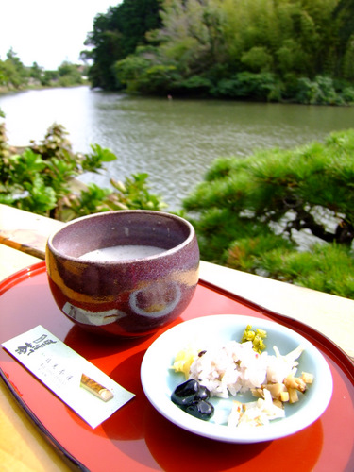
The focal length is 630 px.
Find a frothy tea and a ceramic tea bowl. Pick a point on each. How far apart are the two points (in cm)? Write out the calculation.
Frothy tea: at (122, 253), depth ~ 56.5 cm
Ceramic tea bowl: at (123, 270), depth ~ 45.2 cm
Difference across the image ~ 1.4 cm
Depth difference = 56.5 - 45.2 = 11.3 cm
Total distance = sqrt(difference across the image**2 + depth difference**2) = sqrt(1.4**2 + 11.3**2) = 11.4 cm
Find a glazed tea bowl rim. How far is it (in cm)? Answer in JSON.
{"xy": [122, 261], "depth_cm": 45.4}
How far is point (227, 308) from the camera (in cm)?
56.2
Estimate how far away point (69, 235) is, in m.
0.535
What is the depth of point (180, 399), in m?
0.416
